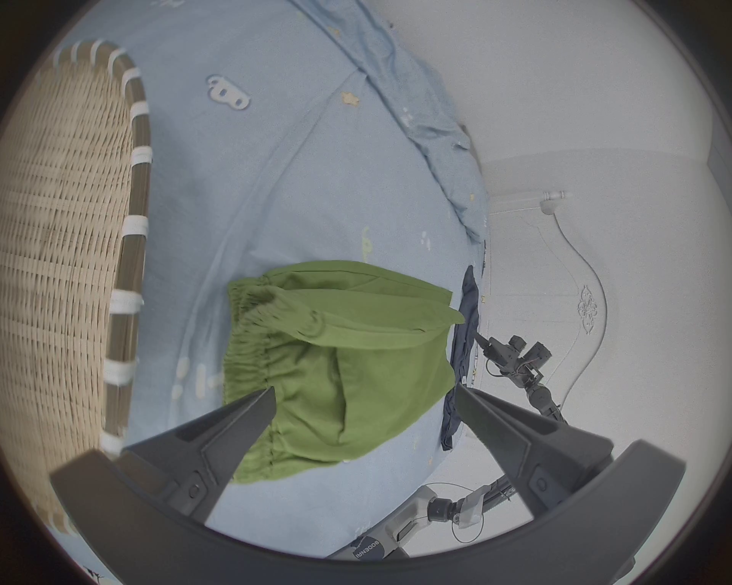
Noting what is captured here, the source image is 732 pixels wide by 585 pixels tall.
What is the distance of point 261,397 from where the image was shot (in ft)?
0.253

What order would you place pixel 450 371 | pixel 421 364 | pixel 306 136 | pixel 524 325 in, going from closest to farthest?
pixel 306 136 < pixel 421 364 < pixel 450 371 < pixel 524 325

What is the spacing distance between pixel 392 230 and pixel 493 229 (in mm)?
1081

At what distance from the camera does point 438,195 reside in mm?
492

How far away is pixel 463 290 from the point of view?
645 mm

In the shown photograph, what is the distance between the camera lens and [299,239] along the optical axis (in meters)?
0.186

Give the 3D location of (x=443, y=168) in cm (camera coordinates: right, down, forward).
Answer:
(21.4, -34.1, 46.5)

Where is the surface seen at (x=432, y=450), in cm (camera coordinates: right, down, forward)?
(21.1, 49.9, 50.0)

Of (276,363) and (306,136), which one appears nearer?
(276,363)

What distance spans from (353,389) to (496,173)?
176.0 centimetres

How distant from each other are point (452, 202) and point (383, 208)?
0.414 metres

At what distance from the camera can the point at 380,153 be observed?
290 millimetres

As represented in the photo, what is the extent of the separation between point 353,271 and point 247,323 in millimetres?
143

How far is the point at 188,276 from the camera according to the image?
11.3 cm

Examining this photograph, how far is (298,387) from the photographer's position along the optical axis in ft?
0.469

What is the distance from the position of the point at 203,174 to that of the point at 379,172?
0.825 ft

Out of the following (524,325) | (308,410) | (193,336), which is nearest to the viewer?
(193,336)

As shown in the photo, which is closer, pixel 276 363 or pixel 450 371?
pixel 276 363

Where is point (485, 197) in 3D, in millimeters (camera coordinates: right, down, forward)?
(518, -416, 725)

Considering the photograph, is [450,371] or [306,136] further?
[450,371]

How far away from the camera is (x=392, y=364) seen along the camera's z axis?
9.76 inches

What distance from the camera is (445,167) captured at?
464 mm

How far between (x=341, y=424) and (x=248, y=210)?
0.207m
